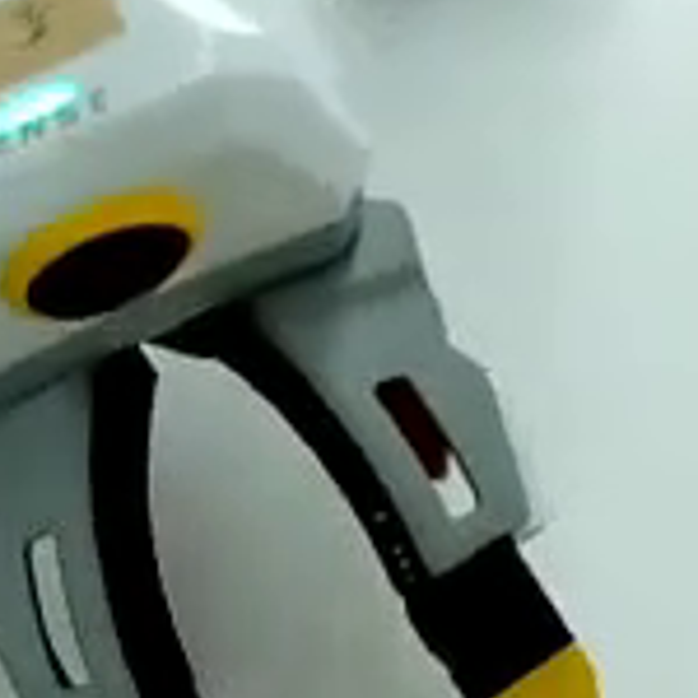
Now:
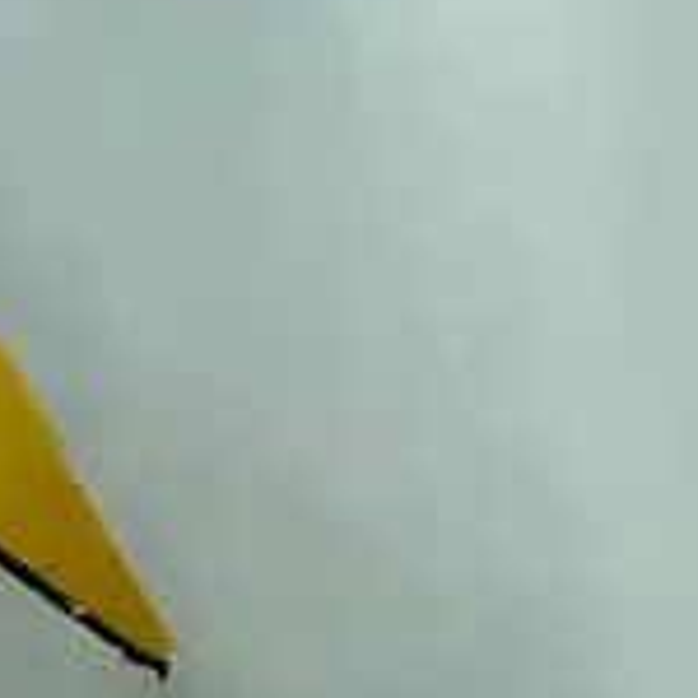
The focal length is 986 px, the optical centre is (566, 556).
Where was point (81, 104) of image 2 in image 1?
[463, 203]
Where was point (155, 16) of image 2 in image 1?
[518, 135]
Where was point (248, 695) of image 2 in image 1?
[620, 693]
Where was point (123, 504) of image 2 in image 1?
[528, 544]
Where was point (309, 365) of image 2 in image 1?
[667, 467]
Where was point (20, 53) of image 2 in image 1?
[396, 136]
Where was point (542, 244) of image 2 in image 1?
out of view
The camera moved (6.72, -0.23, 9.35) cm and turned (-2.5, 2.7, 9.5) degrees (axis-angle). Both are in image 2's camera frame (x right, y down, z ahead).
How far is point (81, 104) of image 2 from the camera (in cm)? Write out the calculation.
In image 1: (463, 203)
Lens distortion: too large to triangulate
Depth ≈ 24.3 cm
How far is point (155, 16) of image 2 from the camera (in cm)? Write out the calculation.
In image 1: (518, 135)
Lens distortion: too large to triangulate
Depth ≈ 26.2 cm
